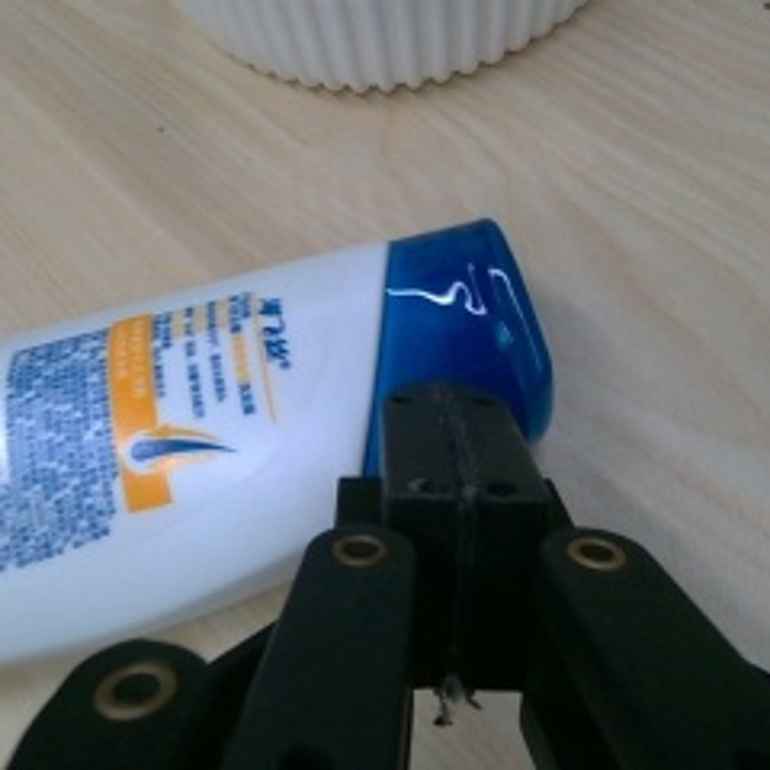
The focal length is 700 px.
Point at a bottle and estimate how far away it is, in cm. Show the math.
Location: (8, 482)
Endpoints: (68, 324), (146, 622)
Size in the image = sqrt((146 - 68)**2 + (622 - 324)**2) = 308 px
True size ~ 5.5 cm
Depth = focal length * true size / size in the image = 700 * 5.5 / 308 = 12.5 cm
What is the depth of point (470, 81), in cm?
18.4
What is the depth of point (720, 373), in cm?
14.0
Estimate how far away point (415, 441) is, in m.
0.084
